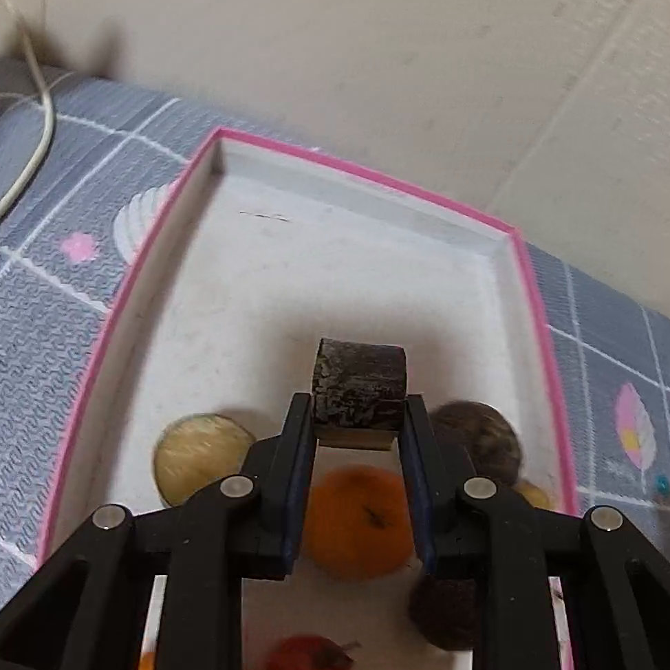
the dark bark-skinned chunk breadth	2.5 centimetres
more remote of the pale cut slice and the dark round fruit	the dark round fruit
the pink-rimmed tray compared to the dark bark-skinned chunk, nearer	the dark bark-skinned chunk
